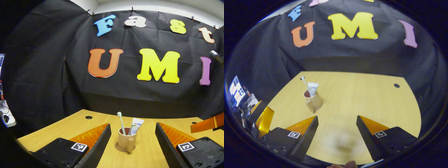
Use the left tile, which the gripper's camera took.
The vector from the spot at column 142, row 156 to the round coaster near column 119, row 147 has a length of 104 mm.
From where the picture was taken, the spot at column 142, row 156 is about 237 mm away.
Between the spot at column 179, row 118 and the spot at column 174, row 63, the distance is 542 mm.
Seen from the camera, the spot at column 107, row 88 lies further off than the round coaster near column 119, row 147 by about 412 mm.
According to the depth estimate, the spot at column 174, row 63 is 579 mm from the camera.
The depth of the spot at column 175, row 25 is 569 mm.
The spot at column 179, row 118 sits 593 mm from the camera.
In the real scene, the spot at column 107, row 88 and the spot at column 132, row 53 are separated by 376 mm, point to point.
